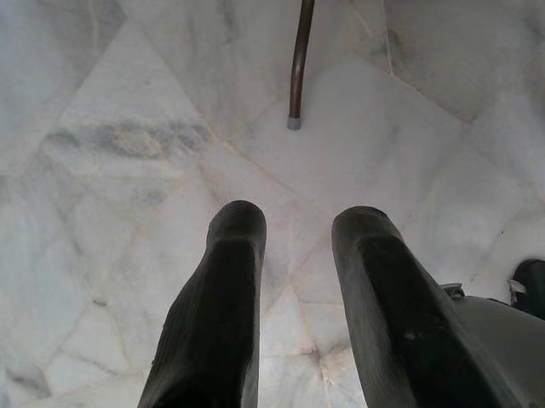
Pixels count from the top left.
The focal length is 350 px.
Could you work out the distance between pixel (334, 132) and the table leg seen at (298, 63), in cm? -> 13.3
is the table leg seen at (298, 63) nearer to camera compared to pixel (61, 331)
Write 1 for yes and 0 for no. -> 1
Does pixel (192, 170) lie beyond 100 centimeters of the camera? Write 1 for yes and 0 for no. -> 0
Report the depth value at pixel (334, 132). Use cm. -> 60.1
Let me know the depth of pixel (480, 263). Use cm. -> 56.2
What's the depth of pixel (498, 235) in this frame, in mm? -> 560
